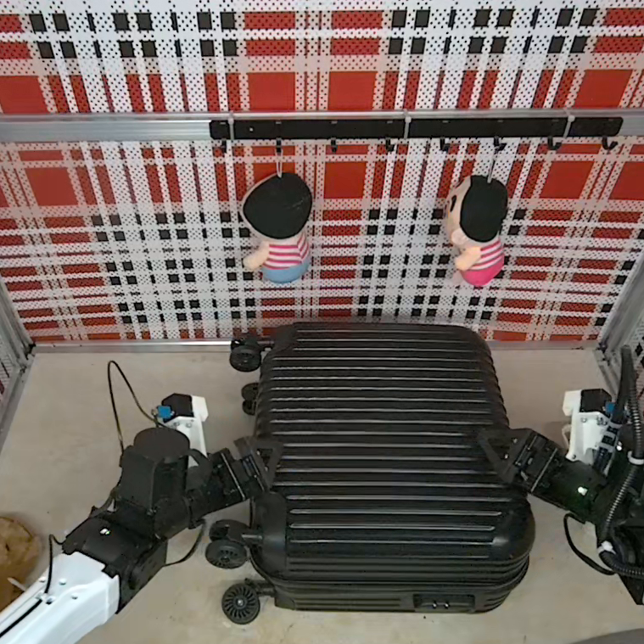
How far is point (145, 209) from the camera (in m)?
1.050
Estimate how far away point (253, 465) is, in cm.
70.9
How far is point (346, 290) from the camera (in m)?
1.213
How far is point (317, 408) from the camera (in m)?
0.858
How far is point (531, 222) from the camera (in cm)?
108.2
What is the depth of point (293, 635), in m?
0.877
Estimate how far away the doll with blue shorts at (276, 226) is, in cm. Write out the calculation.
True span ≈ 9.8 cm
Endpoints: (245, 226), (308, 226)
Span in pixels = 308 − 245 = 63 px
Focal length ≈ 620 px
Depth = focal length × true span / span in pixels = 620 × 9.8 / 63 = 96.4 cm
